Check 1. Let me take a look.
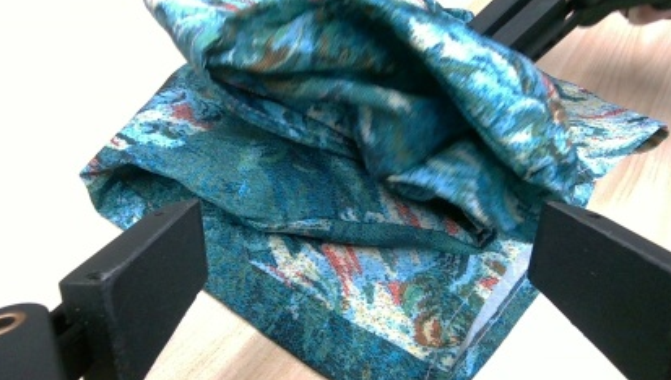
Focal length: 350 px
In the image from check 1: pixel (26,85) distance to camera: 173 mm.
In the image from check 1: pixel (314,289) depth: 128 mm.
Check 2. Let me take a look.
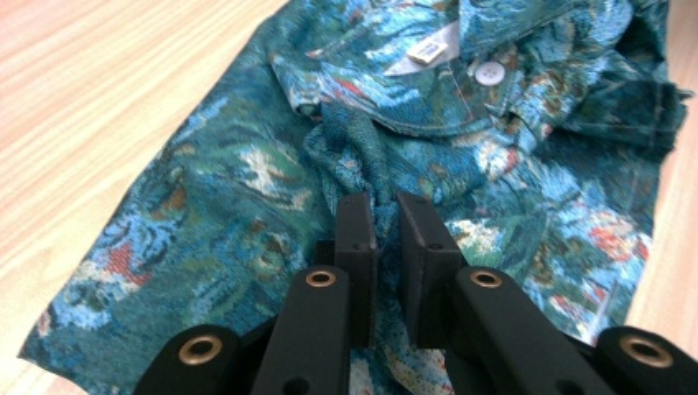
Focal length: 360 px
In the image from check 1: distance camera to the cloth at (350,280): 132 mm.
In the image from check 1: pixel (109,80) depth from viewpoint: 180 mm.
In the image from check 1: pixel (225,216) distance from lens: 137 mm.
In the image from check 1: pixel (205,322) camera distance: 119 mm.
